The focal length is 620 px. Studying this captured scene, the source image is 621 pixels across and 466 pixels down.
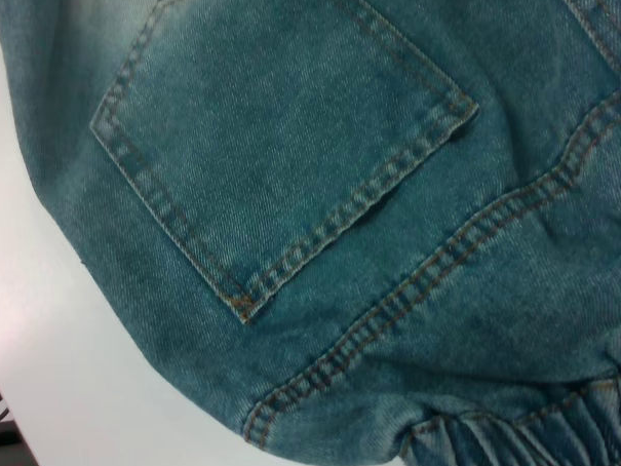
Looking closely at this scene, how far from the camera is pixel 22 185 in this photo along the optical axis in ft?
0.887

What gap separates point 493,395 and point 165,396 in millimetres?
118

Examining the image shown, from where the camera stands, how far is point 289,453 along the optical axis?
0.694 ft

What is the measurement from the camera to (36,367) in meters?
0.253

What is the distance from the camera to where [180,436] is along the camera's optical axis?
23.0 cm

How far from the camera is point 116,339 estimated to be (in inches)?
9.64

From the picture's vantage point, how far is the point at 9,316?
260 mm

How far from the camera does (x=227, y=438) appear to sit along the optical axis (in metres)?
0.223

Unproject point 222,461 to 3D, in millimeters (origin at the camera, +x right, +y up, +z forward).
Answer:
(-31, -81, 223)

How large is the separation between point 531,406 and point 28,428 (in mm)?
189

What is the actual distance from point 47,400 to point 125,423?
3.6 cm

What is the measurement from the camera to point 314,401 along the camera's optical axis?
0.209 meters

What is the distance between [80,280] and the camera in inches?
10.01

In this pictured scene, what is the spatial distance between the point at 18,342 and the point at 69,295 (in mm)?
29

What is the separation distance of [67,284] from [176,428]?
2.95 inches

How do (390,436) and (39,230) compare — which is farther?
(39,230)

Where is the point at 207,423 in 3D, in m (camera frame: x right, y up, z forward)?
(-0.037, -0.069, 0.227)

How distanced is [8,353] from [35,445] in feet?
0.128

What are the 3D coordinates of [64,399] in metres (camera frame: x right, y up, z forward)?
(-0.096, -0.065, 0.247)
